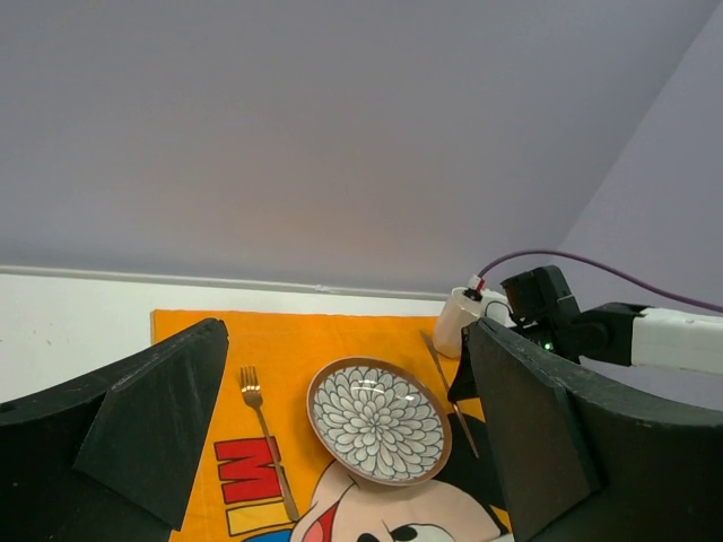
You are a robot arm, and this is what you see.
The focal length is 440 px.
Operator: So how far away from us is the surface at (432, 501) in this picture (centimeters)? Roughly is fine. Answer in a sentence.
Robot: The surface at (432, 501) lies at roughly 54 cm from the camera.
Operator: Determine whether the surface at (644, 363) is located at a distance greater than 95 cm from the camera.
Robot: nope
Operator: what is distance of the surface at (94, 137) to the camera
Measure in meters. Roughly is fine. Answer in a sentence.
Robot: The surface at (94, 137) is at a depth of 0.58 m.
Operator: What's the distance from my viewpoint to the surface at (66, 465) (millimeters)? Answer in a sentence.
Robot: The distance between the lens and the surface at (66, 465) is 71 mm.
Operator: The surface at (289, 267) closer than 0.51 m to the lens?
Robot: nope
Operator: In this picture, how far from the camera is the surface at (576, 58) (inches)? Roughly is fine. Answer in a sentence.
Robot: Relative to the camera, the surface at (576, 58) sits at a depth of 29 in.
